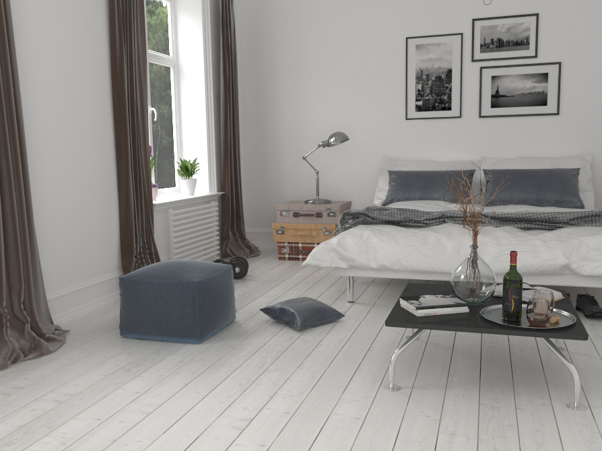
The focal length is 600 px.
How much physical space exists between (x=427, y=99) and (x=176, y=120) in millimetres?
2511

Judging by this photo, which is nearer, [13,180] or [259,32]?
[13,180]

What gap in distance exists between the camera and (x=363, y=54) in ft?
20.2

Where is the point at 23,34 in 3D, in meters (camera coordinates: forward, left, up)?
(3.49, 1.62, 1.12)

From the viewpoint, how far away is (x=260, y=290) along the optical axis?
465 centimetres

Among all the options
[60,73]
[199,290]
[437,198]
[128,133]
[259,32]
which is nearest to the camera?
[199,290]

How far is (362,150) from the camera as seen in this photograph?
20.6 feet

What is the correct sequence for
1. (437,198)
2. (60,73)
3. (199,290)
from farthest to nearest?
(437,198), (60,73), (199,290)

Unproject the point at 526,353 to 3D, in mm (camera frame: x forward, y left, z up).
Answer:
(3114, -1170, -667)

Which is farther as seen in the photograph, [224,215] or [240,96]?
[240,96]

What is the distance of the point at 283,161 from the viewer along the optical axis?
21.5ft

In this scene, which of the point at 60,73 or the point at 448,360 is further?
the point at 60,73

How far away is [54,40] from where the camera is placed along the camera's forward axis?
12.3ft

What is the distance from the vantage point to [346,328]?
3615 millimetres

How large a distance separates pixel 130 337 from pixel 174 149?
2.82 meters

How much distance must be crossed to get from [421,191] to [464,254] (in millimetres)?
1738

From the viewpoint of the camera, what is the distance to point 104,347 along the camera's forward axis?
3317 millimetres

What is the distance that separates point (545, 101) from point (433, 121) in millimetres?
1047

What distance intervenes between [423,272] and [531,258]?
67 centimetres

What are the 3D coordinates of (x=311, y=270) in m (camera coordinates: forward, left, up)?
(5.37, -0.09, -0.41)

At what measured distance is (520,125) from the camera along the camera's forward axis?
579cm

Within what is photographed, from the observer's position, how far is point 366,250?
401 cm

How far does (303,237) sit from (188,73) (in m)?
1.96
